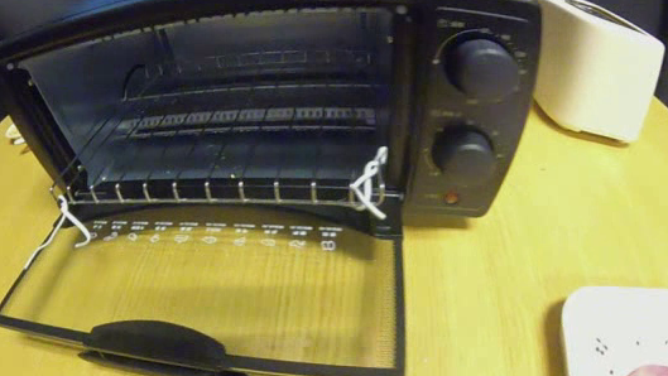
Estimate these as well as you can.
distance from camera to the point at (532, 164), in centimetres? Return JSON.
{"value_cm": 37.9}
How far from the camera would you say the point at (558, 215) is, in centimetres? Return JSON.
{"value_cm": 32.2}
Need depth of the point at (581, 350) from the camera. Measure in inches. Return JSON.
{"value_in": 8.5}
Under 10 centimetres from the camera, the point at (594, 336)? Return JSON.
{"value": false}
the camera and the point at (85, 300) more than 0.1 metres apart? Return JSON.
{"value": true}
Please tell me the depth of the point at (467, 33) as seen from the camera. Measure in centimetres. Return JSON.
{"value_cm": 19.3}
